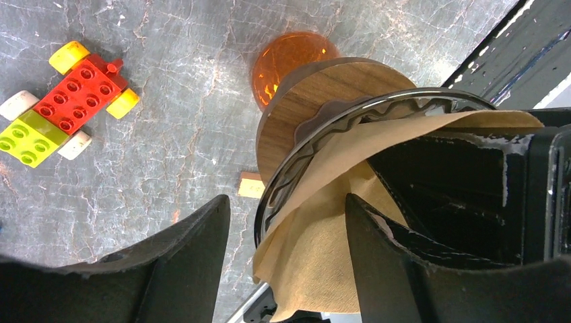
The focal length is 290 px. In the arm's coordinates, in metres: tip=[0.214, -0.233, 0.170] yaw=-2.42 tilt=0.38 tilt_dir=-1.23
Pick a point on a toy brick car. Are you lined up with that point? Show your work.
Toy brick car: pixel (63, 101)
Where the gripper would land: (264, 105)
Error right in the picture ≈ -0.159 m
Error up in the picture ≈ 0.017 m
Picture right, in the arm's axes = (cos(yaw), sin(yaw)) = (cos(-2.42), sin(-2.42)) = (-0.751, -0.661)
Picture up, in the arm's axes = (-sin(yaw), cos(yaw)) = (0.661, -0.751)
Move = error right · picture right + error up · picture up = -0.159 · (-0.751, -0.661) + 0.017 · (0.661, -0.751) = (0.131, 0.092) m
Goal = tip + move = (0.214, -0.233) + (0.131, 0.092) = (0.345, -0.141) m
Length of the move = √(0.131² + 0.092²) = 0.160 m
Lined up (within 0.02 m)? 0.160 ≥ 0.02, so no
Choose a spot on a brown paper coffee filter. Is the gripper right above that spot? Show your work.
Brown paper coffee filter: pixel (324, 243)
Where the gripper would land: (264, 105)
Error right in the picture ≈ 0.016 m
Error up in the picture ≈ -0.011 m
Picture right, in the arm's axes = (cos(yaw), sin(yaw)) = (cos(-2.42), sin(-2.42)) = (-0.751, -0.661)
Picture up, in the arm's axes = (-sin(yaw), cos(yaw)) = (0.661, -0.751)
Move = error right · picture right + error up · picture up = 0.016 · (-0.751, -0.661) + (-0.011) · (0.661, -0.751) = (-0.019, -0.002) m
Goal = tip + move = (0.214, -0.233) + (-0.019, -0.002) = (0.195, -0.235) m
Length of the move = √((-0.019)² + (-0.002)²) = 0.019 m
Lined up (within 0.02 m)? 0.019 < 0.02, so yes
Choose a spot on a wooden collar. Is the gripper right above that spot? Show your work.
Wooden collar: pixel (316, 94)
Where the gripper would land: (264, 105)
Error right in the picture ≈ 0.018 m
Error up in the picture ≈ 0.048 m
Picture right, in the arm's axes = (cos(yaw), sin(yaw)) = (cos(-2.42), sin(-2.42)) = (-0.751, -0.661)
Picture up, in the arm's axes = (-sin(yaw), cos(yaw)) = (0.661, -0.751)
Move = error right · picture right + error up · picture up = 0.018 · (-0.751, -0.661) + 0.048 · (0.661, -0.751) = (0.018, -0.048) m
Goal = tip + move = (0.214, -0.233) + (0.018, -0.048) = (0.232, -0.281) m
Length of the move = √(0.018² + (-0.048)²) = 0.051 m
Lined up (within 0.02 m)? 0.051 ≥ 0.02, so no
